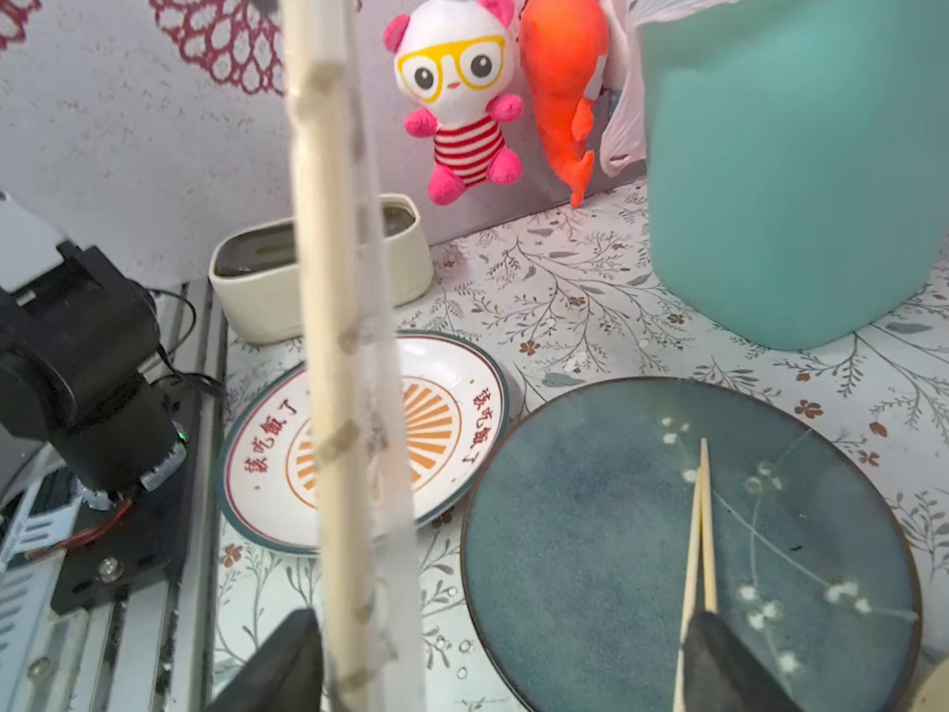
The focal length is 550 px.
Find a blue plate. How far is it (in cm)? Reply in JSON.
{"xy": [577, 515], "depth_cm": 31.3}
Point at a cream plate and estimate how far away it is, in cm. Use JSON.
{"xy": [452, 382], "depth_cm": 42.5}
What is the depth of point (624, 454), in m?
0.340
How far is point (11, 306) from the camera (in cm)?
28.9
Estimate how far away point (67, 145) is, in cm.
55.2
